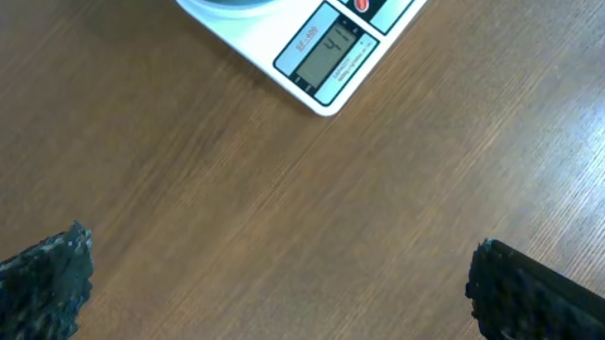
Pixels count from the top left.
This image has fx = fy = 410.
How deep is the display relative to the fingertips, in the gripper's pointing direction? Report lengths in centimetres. 24.3 cm
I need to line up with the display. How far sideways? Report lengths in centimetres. 4.0 cm to the right
